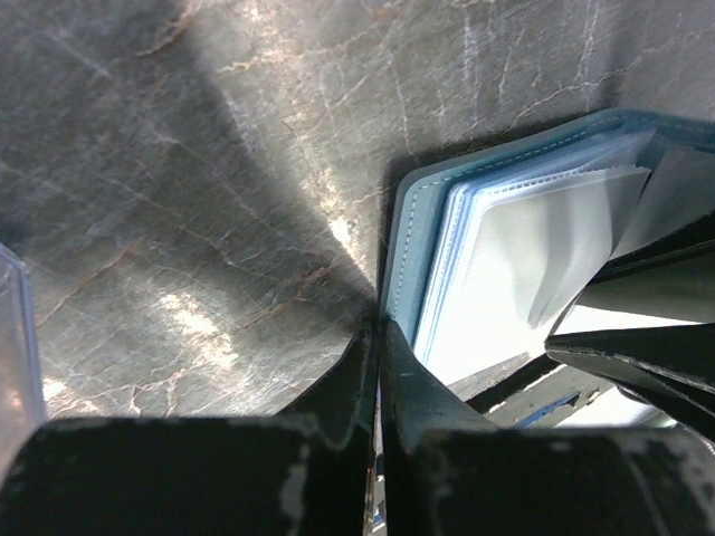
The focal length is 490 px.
Operator: Please compute the straight-line distance between the spot at pixel (45,404) and the open card holder at (409,235). (in cm) Answer in JSON.
Robot: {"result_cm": 9.1}
Operator: The spot at pixel (370,230) or the spot at pixel (564,359): which one is nearer the camera? Answer in JSON.
Robot: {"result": "spot at pixel (370,230)"}
Operator: Please report the distance between the lens and the open card holder at (409,235). (in cm) Answer in JSON.
Robot: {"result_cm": 12.1}
Operator: Tell me the distance from the camera to the spot at pixel (709,44). (in cm) Answer in JSON.
Robot: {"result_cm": 13.2}
Operator: What's the camera's distance to the spot at pixel (663,84) (cm)? Answer in JSON.
Robot: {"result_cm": 13.4}
Operator: Give the depth of the spot at pixel (45,404) relative to the camera. (in cm) Answer in JSON.
Robot: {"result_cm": 11.0}
Operator: For the log: distance between the spot at pixel (285,369) and the spot at pixel (370,230) (cm)? Answer in JSON.
Robot: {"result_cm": 5.3}
